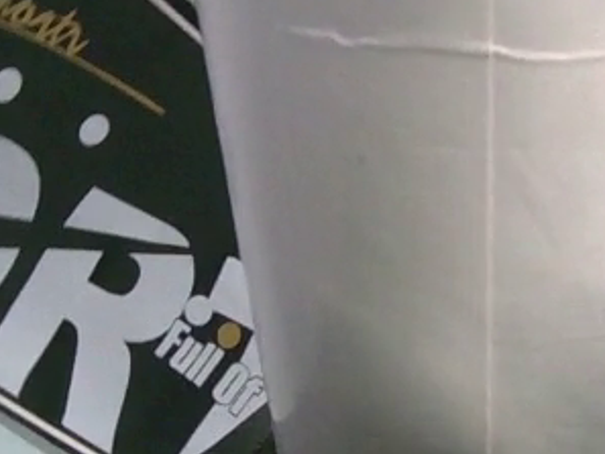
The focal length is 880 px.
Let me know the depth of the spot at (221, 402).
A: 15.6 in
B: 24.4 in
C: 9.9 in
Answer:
A: 15.6 in
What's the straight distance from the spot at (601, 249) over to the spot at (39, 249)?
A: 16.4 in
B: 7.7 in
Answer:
A: 16.4 in
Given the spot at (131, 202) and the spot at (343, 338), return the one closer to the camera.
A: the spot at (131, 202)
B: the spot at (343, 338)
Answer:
B: the spot at (343, 338)
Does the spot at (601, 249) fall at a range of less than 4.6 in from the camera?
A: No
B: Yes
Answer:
B: Yes
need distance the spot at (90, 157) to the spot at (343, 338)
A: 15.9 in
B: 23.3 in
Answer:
A: 15.9 in
